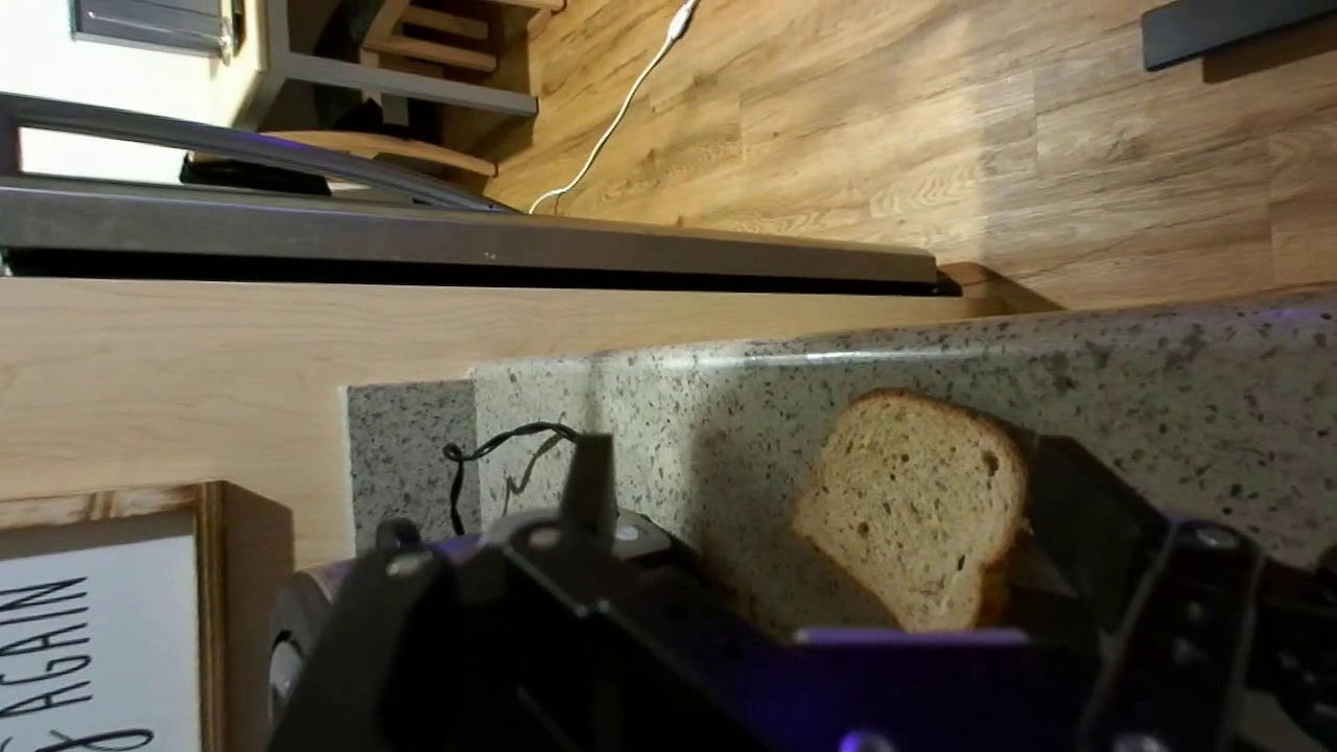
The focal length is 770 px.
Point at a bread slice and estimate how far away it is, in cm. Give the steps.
Location: (912, 502)
Edge pixels: (883, 604), (949, 404)
Apparent size = sqrt((949 - 883)**2 + (604 - 404)**2) = 211 px
Real size ~ 8.0 cm
Depth = focal length * real size / apparent size = 770 * 8.0 / 211 = 29.2 cm
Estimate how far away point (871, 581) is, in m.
0.29
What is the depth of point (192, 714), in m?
0.53
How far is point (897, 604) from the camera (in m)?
0.28
